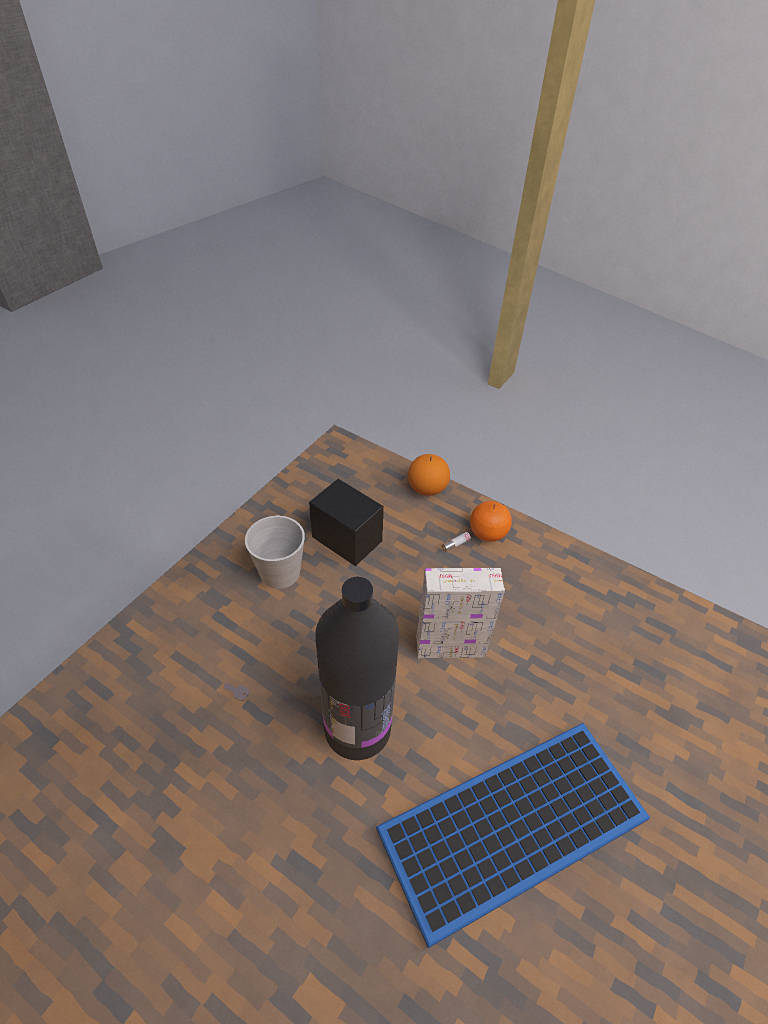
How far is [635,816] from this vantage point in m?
0.756

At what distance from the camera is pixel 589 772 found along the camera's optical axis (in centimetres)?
78.6

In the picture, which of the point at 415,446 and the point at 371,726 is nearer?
the point at 371,726

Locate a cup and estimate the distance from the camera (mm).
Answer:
[276,545], 998 mm

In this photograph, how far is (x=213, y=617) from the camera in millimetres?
941

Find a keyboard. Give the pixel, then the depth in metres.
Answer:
[507, 831], 0.738 metres

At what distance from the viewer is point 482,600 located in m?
0.800

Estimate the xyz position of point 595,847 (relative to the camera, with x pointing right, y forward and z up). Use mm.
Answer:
(244, 732, -387)

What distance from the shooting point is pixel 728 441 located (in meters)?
2.221

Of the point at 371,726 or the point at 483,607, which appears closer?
the point at 371,726

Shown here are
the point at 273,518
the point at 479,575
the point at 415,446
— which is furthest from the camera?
the point at 415,446

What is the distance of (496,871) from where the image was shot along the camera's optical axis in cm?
70.9

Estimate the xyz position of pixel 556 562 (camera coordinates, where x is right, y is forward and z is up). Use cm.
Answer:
(28.0, 103.0, -8.2)

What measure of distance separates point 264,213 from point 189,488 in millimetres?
2043

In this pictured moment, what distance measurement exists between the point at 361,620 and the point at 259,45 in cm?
342.5

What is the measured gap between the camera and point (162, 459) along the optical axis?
2.076m

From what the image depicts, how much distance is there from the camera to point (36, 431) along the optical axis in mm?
2149

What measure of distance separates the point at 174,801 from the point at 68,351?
2191 mm

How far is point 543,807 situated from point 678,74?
259.0 centimetres
